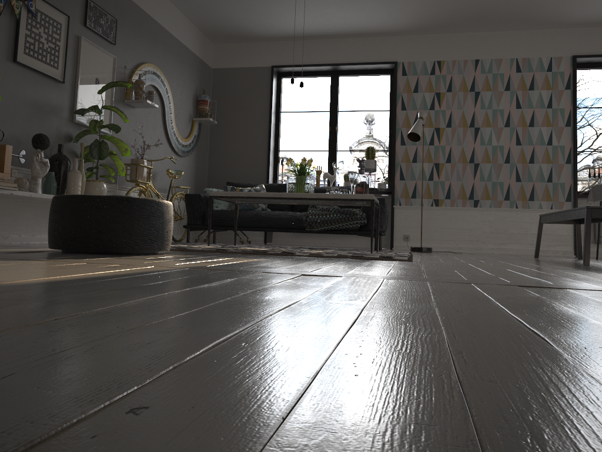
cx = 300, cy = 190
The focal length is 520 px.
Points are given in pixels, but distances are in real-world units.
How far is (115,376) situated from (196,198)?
5565 millimetres

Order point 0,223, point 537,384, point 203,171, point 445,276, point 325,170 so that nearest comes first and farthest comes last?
1. point 537,384
2. point 445,276
3. point 0,223
4. point 203,171
5. point 325,170

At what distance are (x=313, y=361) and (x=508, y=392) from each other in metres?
0.23

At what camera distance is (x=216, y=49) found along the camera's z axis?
7.93 meters

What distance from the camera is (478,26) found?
6.94m

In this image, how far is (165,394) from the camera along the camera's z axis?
49 cm

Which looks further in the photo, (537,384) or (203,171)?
(203,171)

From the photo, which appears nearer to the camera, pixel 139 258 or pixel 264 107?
pixel 139 258

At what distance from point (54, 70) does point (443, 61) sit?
16.3 ft

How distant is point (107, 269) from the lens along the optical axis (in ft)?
6.36

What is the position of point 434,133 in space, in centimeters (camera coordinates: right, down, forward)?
(183, -78, 714)

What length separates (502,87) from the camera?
7001 mm

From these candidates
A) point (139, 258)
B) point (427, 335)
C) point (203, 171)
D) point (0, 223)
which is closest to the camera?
point (427, 335)

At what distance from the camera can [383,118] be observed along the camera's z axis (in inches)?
1512

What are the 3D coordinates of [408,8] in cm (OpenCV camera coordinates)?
(133, -226, 647)

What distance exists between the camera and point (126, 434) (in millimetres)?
395

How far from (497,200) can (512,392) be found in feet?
22.2

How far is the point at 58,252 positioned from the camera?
3.10 m

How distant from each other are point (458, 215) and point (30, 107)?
5.20m

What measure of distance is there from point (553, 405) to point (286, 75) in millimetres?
7629

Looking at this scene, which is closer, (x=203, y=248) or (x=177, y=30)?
(x=203, y=248)

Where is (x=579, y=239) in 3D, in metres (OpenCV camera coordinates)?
(2.90, 0.51, 5.41)

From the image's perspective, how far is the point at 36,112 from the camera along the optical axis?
4250 mm
